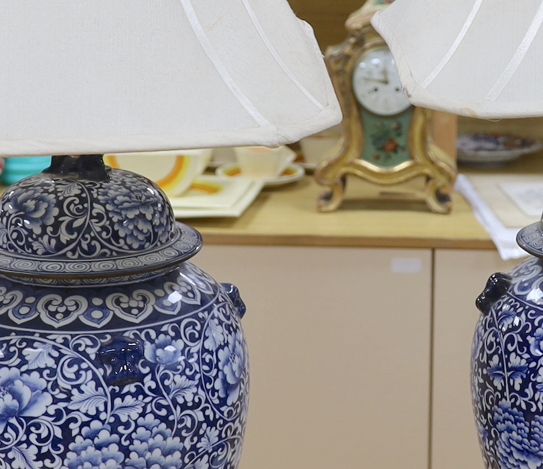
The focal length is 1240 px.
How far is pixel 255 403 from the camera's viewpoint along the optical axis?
2091 mm

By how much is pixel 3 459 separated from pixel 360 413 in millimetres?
1237

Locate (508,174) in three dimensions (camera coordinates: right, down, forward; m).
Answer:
(0.46, -0.12, 2.40)

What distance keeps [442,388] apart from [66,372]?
126 cm

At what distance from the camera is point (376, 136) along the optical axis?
82.1 inches

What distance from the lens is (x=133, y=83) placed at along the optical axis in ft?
2.36

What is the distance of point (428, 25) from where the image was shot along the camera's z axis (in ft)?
2.81

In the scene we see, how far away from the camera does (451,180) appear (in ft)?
6.90

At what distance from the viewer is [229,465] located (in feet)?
3.08

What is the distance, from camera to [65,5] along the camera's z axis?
72cm

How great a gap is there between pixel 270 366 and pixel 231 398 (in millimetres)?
1137

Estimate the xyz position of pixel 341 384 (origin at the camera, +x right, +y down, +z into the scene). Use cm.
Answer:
(12, 25, 204)

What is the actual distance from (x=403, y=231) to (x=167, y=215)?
110 centimetres

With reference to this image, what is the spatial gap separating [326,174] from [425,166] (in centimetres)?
17

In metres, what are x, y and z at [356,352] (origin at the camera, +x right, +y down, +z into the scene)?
(0.14, 0.19, 2.03)

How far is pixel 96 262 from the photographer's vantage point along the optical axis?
0.88m

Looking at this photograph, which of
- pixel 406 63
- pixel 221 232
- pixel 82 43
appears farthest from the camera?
pixel 221 232

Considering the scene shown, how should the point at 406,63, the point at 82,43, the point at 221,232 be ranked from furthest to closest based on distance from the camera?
the point at 221,232 → the point at 406,63 → the point at 82,43

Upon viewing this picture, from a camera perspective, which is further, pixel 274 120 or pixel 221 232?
pixel 221 232

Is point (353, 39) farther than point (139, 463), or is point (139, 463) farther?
point (353, 39)

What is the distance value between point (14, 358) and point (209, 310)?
14cm

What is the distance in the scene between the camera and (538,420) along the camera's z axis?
88 cm
